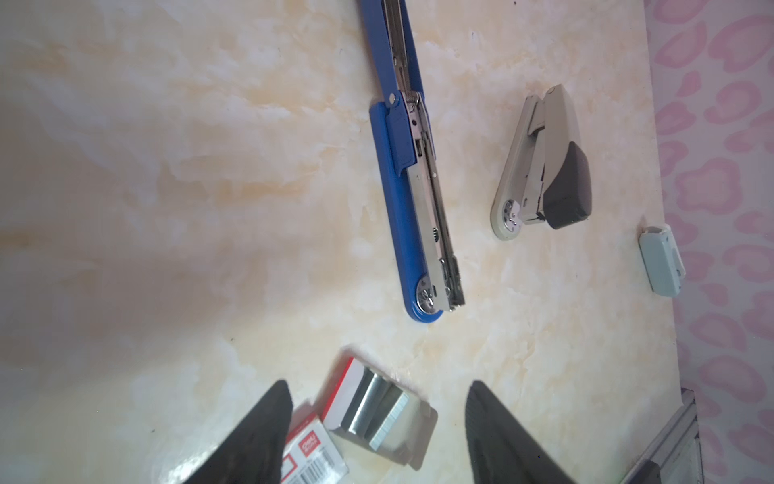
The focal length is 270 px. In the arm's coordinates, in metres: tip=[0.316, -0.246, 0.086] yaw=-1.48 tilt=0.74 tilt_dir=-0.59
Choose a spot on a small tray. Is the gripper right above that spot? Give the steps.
Small tray: pixel (377, 414)
Where the gripper would land: (307, 342)
Error right in the picture ~ 0.044 m
Error up in the picture ~ -0.047 m
Picture right, in the arm's axes = (cos(yaw), sin(yaw)) = (cos(-1.48), sin(-1.48)) = (0.091, -0.996)
Picture up, in the arm's axes = (-sin(yaw), cos(yaw)) = (0.996, 0.091)
Move = error right * picture right + error up * picture up = 0.044 * (0.091, -0.996) + (-0.047) * (0.996, 0.091) = (-0.043, -0.048) m
Target = tip + move = (0.316, -0.246) + (-0.043, -0.048) = (0.273, -0.294) m
Distance to move = sqrt((-0.043)**2 + (-0.048)**2) = 0.064 m
Lined up (within 0.02 m)? 0.064 >= 0.02, so no
